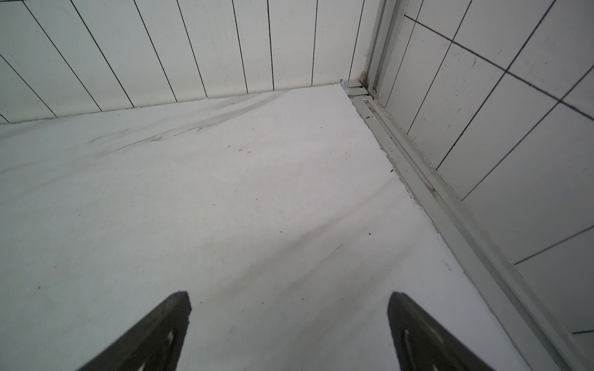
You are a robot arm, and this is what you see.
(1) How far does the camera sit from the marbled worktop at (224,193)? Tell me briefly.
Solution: It's about 23.8 centimeters away.
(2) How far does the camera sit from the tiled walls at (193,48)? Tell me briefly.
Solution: It's about 34.3 centimeters away.
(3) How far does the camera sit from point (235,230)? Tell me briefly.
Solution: It's about 20.8 centimeters away.
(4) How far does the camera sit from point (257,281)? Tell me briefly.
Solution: It's about 17.8 centimeters away.
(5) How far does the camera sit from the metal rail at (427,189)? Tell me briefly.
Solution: It's about 24.2 centimeters away.
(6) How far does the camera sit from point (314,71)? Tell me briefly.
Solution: It's about 39.3 centimeters away.
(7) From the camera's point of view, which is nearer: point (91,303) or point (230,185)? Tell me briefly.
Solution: The nearer one is point (91,303).
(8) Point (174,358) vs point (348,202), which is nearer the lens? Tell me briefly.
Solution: The nearer one is point (174,358).
